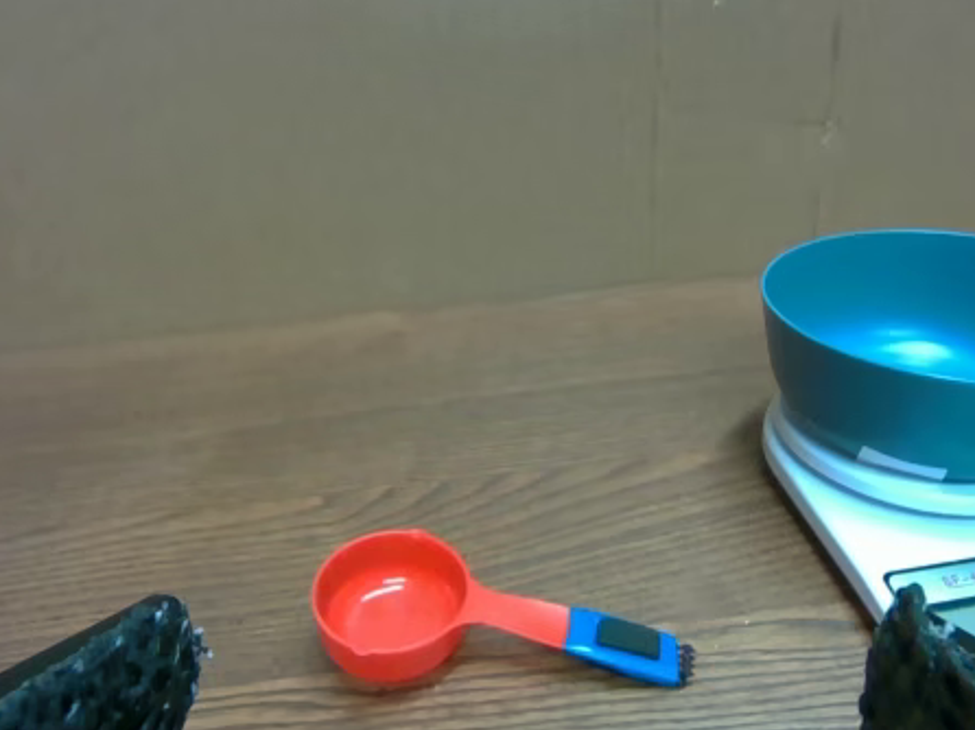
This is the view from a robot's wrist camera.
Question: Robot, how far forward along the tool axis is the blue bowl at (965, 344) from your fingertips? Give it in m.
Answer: ~0.289 metres.

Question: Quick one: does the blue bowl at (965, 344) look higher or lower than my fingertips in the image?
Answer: Higher.

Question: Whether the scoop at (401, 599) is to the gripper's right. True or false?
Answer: False.

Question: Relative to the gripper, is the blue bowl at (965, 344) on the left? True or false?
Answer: False.

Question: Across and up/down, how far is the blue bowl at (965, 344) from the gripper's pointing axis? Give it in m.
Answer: Right: 0.234 metres, down: 0.078 metres.

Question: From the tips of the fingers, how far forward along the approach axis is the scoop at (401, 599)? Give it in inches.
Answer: ~6.6 inches.

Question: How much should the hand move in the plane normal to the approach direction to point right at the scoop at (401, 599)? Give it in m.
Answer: Left: 0.061 metres, down: 0.148 metres.

